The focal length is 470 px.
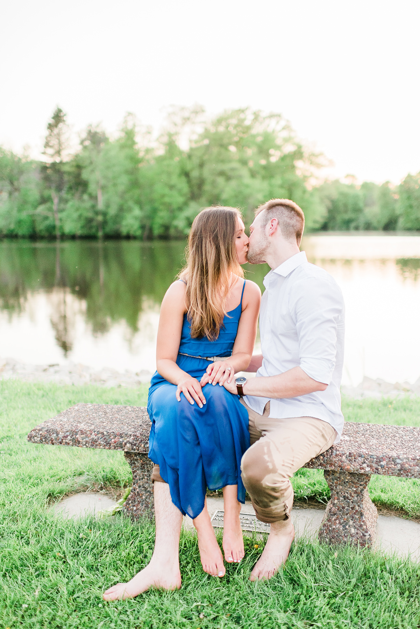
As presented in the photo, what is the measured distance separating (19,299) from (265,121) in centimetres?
3602

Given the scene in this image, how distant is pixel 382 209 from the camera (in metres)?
58.0

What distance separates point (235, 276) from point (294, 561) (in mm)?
1579

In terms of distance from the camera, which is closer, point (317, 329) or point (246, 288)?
point (317, 329)

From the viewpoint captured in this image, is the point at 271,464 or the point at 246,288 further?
the point at 246,288

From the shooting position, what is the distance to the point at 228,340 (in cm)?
287

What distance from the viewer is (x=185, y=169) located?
43094mm

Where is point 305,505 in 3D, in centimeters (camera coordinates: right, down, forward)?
(62, 124, 306)

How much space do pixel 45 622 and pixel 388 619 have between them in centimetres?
144

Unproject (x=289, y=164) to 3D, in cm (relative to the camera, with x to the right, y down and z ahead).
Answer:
(775, -1463, 4581)

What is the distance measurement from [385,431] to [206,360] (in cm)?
114

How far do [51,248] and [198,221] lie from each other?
41519 millimetres

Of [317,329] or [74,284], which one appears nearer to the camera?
[317,329]

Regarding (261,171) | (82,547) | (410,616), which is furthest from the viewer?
(261,171)

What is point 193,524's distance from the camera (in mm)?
2688

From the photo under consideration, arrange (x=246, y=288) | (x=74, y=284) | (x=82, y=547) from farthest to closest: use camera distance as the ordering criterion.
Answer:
(x=74, y=284)
(x=246, y=288)
(x=82, y=547)

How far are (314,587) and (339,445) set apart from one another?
0.69 metres

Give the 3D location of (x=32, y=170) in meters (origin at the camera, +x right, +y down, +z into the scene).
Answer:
(-17.50, -14.21, 46.53)

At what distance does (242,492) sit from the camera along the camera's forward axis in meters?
2.44

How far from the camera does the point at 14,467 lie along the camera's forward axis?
136 inches

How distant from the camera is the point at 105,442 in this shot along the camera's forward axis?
8.66ft

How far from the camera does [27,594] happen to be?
7.00ft

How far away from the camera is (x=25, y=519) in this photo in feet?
8.80
